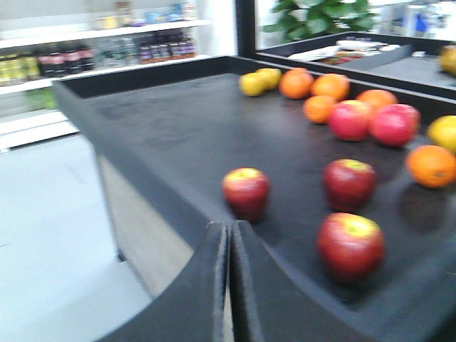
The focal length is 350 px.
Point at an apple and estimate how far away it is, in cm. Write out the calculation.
Position in the image: (350, 244)
Edges: (350, 214), (350, 283)
Size in the image = 283 − 214 = 69 px
Real size ≈ 8.2 cm
Depth = focal length × real size / size in the image = 350 × 8.2 / 69 = 41.6 cm
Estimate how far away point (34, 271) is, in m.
1.47
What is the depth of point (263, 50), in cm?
161.5
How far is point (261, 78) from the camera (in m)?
1.19
